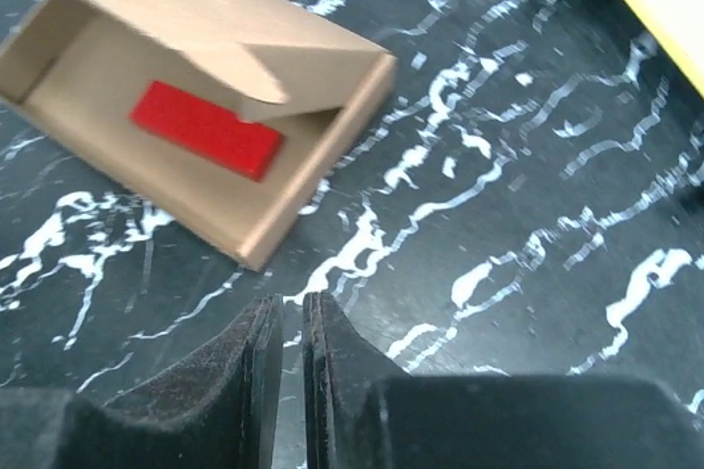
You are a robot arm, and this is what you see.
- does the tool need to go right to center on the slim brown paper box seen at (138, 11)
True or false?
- false
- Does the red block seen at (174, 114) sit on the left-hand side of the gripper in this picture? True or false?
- true
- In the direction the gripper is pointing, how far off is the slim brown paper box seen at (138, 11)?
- ~0.069 m
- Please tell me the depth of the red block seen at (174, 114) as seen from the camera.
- ~0.296 m
